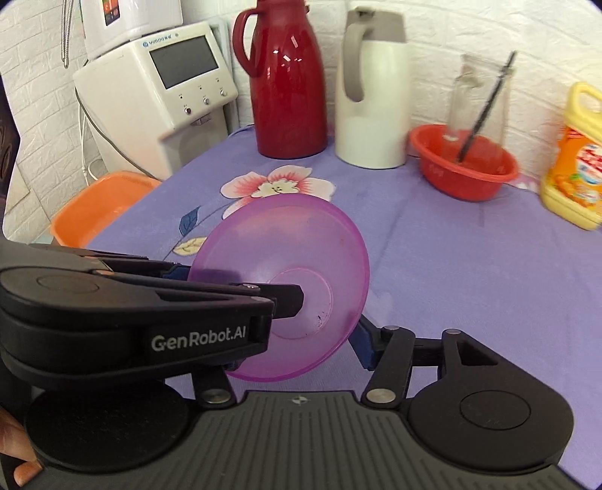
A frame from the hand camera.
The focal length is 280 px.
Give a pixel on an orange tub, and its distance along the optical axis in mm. (98, 210), 653 mm
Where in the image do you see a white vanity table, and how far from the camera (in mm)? Not in the image.
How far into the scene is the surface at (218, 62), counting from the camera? 534 mm.
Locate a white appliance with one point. (165, 90)
